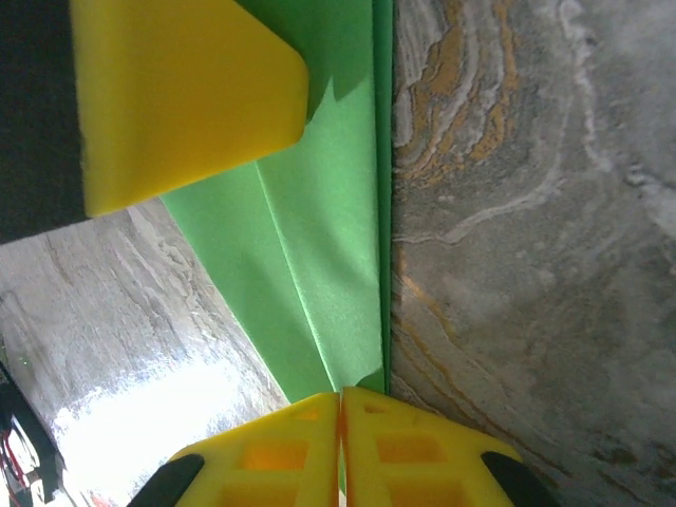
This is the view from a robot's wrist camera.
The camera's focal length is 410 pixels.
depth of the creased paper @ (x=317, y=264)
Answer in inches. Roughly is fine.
3 in.
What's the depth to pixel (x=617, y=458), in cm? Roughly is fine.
6 cm.
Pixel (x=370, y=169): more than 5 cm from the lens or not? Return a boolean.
True
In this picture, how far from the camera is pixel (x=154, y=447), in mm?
176 mm.
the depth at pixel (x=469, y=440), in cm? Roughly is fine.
7 cm.
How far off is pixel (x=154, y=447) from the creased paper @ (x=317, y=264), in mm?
141 mm.
